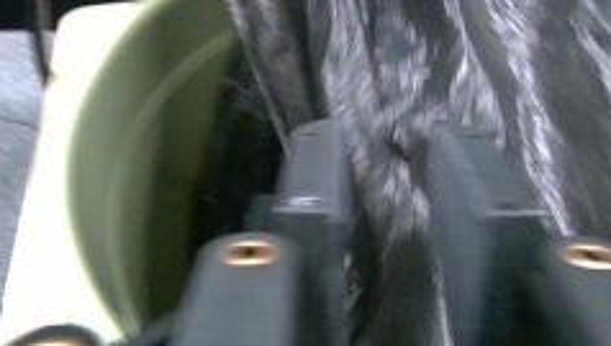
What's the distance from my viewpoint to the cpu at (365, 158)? I can't see the cpu here.
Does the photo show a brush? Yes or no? no
